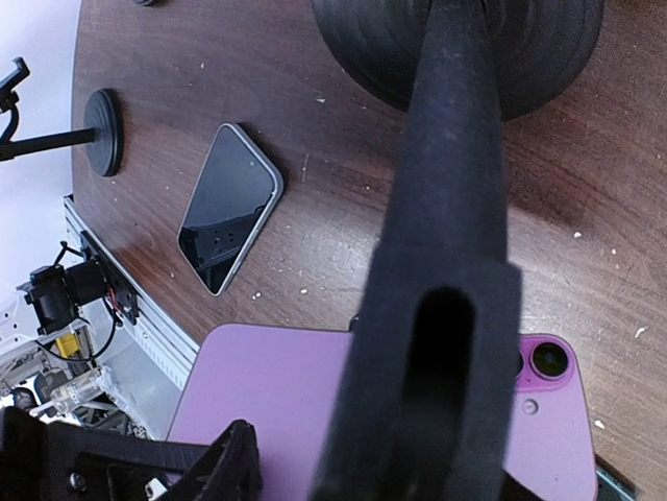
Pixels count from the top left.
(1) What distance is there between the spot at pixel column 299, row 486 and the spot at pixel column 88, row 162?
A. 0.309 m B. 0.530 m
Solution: B.
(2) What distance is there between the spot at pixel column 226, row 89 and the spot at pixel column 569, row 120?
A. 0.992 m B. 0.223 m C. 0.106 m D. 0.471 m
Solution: B.
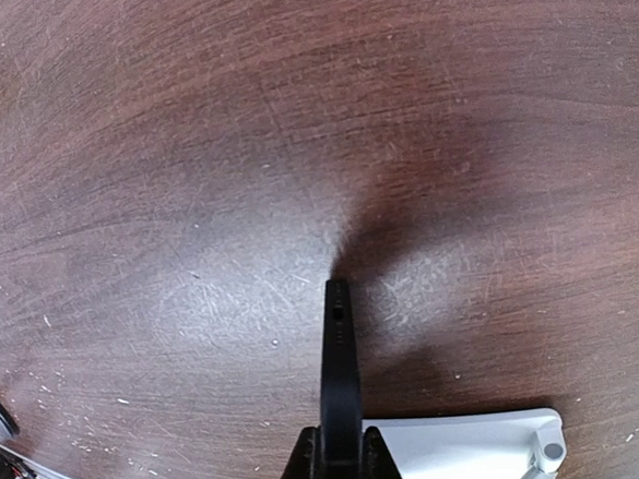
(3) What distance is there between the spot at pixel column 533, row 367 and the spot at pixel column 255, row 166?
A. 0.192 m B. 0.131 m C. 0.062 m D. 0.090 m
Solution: B.
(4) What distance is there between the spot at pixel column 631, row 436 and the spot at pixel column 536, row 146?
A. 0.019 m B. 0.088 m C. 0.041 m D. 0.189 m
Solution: D.
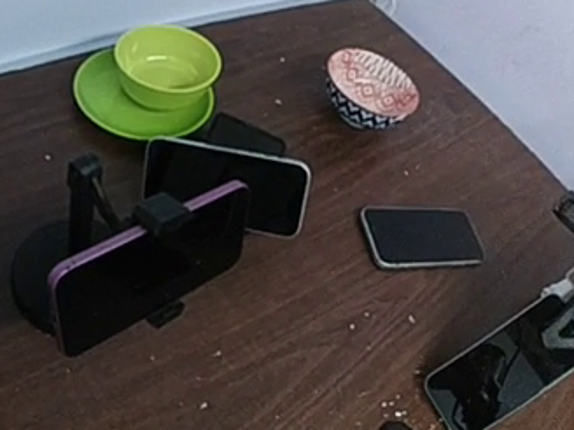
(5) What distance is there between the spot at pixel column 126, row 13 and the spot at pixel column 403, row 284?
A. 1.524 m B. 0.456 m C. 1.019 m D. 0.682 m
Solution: B.
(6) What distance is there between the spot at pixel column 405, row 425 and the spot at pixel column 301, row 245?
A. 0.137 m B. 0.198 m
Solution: B.
